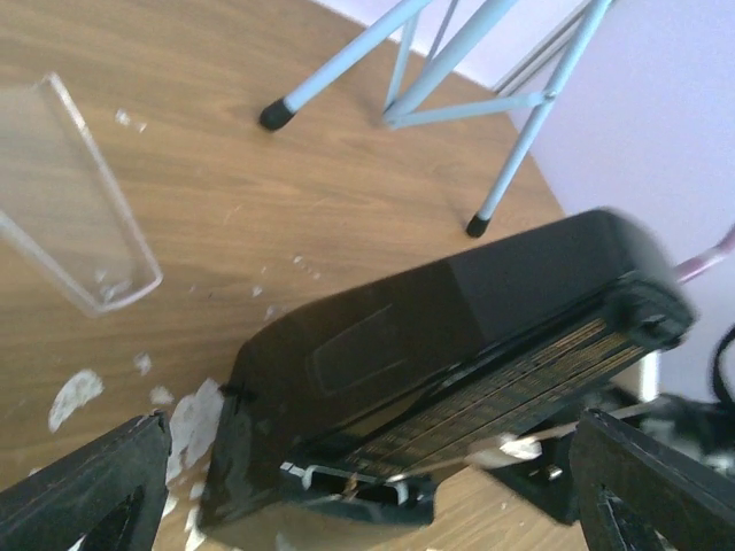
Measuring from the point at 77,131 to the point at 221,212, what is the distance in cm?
9.1

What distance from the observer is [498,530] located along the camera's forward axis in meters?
0.307

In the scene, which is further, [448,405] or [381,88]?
[381,88]

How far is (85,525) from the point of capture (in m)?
0.069

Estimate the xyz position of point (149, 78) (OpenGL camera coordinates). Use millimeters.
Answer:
(-151, 141, -312)

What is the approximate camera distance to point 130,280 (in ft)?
0.770

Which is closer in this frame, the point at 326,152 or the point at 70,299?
the point at 70,299

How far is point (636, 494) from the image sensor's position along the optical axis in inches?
2.85

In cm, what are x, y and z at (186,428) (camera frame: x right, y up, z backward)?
(-8.7, -7.2, -21.7)

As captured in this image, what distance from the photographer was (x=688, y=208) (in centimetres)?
63.0

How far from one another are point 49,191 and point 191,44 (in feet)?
0.628

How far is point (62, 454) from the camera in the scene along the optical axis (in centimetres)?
18.3

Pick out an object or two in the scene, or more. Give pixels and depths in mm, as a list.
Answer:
- metronome (459, 356): 131 mm
- cover (69, 218): 230 mm

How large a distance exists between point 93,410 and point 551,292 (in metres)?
0.194

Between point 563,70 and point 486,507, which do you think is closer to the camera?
point 486,507

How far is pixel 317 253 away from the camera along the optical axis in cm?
33.0

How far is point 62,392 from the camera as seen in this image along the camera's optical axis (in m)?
0.193

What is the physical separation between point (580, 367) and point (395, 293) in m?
0.064
